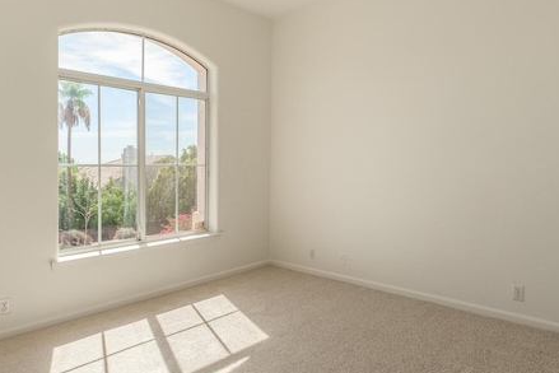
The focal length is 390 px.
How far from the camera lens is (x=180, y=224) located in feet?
13.6

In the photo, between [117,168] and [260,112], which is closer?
[117,168]

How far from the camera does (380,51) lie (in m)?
3.69

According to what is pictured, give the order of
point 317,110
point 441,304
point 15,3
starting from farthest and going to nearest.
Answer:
1. point 317,110
2. point 441,304
3. point 15,3

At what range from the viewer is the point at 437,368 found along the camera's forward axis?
237cm

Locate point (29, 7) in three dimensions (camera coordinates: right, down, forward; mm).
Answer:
(-1838, -1334, 2904)

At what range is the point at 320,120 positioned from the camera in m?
4.24

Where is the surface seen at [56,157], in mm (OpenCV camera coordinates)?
(-1728, -237, 3117)

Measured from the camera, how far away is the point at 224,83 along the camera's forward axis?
425 cm

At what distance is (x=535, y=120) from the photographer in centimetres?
282

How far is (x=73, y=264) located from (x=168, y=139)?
56.3 inches

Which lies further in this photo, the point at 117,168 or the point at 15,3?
the point at 117,168

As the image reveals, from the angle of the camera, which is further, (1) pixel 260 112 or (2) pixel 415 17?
(1) pixel 260 112

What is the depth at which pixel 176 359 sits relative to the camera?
2.59 meters

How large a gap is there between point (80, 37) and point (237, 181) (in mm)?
2048

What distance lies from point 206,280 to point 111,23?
8.62 ft

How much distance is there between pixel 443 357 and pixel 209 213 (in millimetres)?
2703

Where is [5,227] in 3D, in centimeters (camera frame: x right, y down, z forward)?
(-194, 28, 291)

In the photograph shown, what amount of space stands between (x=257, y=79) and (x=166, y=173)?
1568 millimetres

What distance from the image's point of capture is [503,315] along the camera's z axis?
10.0 feet

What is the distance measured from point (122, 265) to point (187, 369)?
1426mm

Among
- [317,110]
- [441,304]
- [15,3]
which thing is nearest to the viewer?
[15,3]

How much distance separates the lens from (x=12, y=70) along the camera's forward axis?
2860 mm
